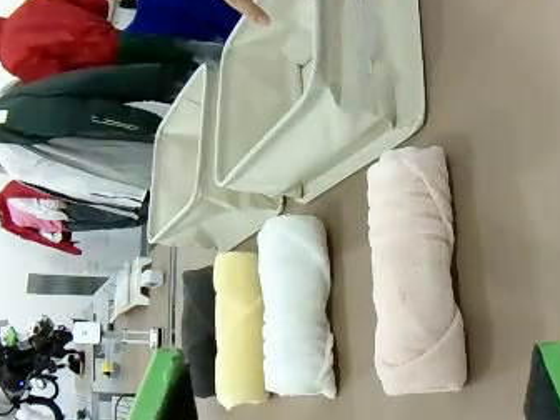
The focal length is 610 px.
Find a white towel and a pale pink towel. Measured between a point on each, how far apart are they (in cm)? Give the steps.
White towel: pixel (294, 255), depth ≈ 68.6 cm
Pale pink towel: pixel (420, 342), depth ≈ 47.8 cm
Offset in the image plane ≈ 13.8 cm
Depth offset = 68.6 − 47.8 = 20.8 cm
Straight-line distance = √(offset in the image plane² + depth offset²) = √(13.8² + 20.8²) = 25.0 cm
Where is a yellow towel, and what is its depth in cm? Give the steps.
Location: (239, 294)
Edge pixels: (234, 252), (242, 401)
Size in pixels = √((242 − 234)² + (401 − 252)²) = 149 px
Real size ≈ 20.9 cm
Depth = focal length × real size / size in pixels = 610 × 20.9 / 149 = 85.6 cm
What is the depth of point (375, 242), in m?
0.53
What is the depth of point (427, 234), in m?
0.51
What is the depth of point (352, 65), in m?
0.57
